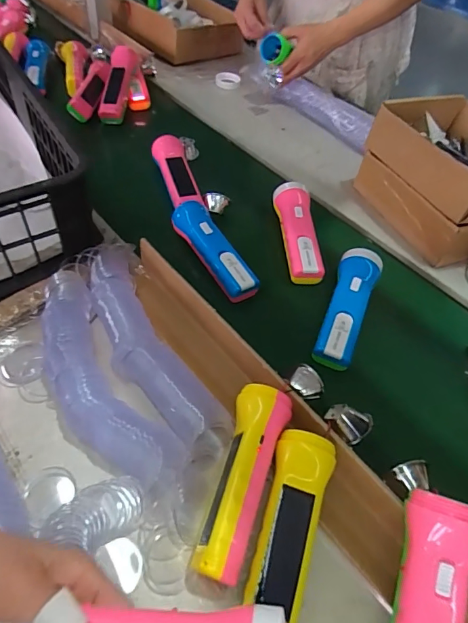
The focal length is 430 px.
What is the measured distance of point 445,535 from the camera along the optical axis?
0.317 m

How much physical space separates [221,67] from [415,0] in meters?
0.408

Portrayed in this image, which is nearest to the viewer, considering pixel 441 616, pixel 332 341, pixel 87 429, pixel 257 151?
pixel 441 616

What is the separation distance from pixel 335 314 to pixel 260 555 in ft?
0.887

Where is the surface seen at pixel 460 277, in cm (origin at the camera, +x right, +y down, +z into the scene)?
(32.1, -5.0, 62.3)

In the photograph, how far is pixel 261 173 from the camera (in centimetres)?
76.8

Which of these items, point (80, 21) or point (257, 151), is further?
point (80, 21)

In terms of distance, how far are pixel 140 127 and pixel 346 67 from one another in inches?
18.68

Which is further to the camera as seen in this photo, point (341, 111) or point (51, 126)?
point (341, 111)

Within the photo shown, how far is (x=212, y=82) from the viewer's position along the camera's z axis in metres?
0.936

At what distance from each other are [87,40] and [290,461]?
1.110 m

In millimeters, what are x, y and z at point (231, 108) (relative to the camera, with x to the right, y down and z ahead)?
(-5, -422, 873)

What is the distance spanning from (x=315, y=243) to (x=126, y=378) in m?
0.308

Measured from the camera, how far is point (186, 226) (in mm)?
580

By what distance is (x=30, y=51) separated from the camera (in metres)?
0.855

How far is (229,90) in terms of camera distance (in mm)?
926

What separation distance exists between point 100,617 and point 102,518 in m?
0.141

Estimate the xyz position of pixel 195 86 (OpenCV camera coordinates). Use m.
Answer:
(-0.087, -0.505, 0.936)

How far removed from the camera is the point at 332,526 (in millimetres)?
388

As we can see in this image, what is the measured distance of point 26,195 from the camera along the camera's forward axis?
43.7cm

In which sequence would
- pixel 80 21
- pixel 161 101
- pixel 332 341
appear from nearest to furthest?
pixel 332 341 → pixel 161 101 → pixel 80 21

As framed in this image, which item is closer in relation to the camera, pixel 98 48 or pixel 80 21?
pixel 98 48

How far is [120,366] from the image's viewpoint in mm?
447
